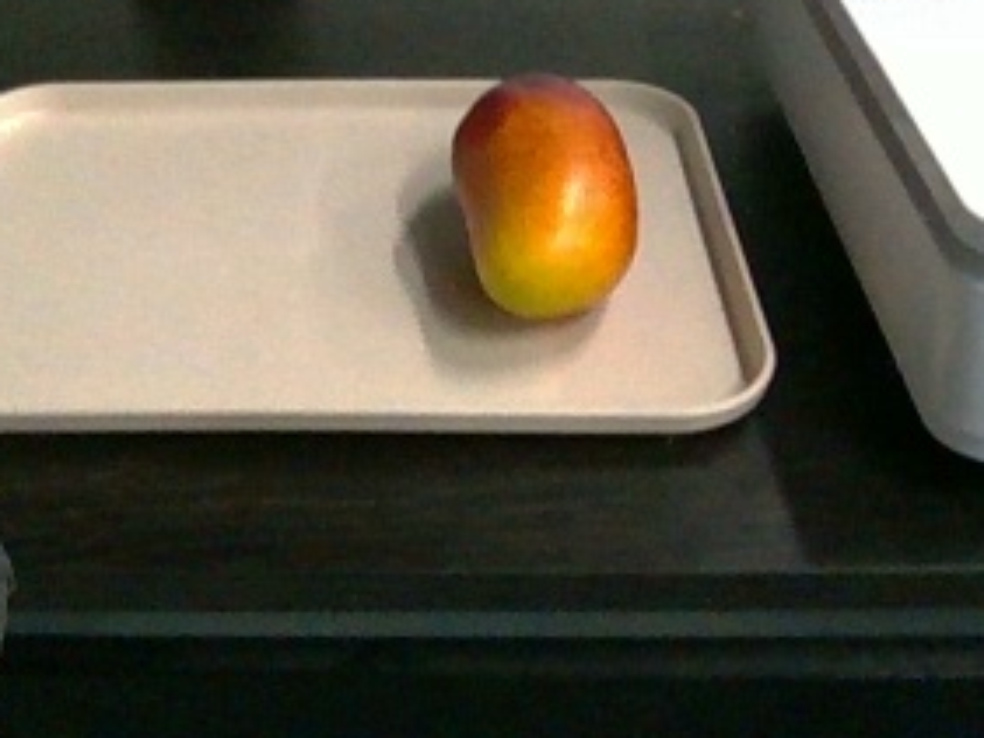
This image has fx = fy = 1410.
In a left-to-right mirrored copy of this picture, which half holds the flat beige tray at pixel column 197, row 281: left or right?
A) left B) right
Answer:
B
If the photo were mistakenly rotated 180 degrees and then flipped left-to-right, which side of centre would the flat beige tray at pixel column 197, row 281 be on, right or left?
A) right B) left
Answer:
B
